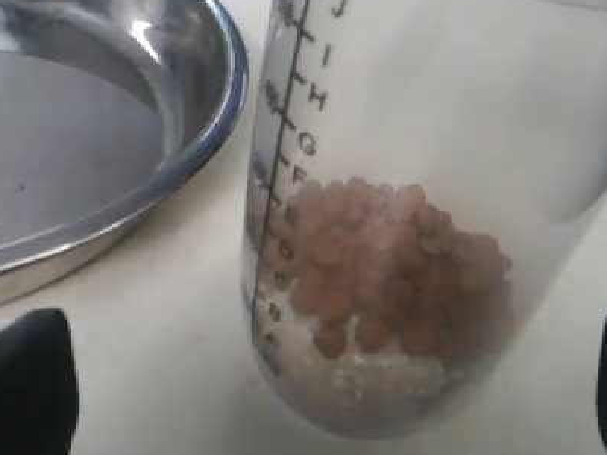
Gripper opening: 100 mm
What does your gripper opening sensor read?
100 mm
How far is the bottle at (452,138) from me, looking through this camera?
approximately 13.4 cm
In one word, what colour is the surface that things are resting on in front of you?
White
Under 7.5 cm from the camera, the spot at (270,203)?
no
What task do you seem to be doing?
Handling a container of pellets, perhaps to pour them
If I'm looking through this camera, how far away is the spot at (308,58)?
approximately 14.0 cm
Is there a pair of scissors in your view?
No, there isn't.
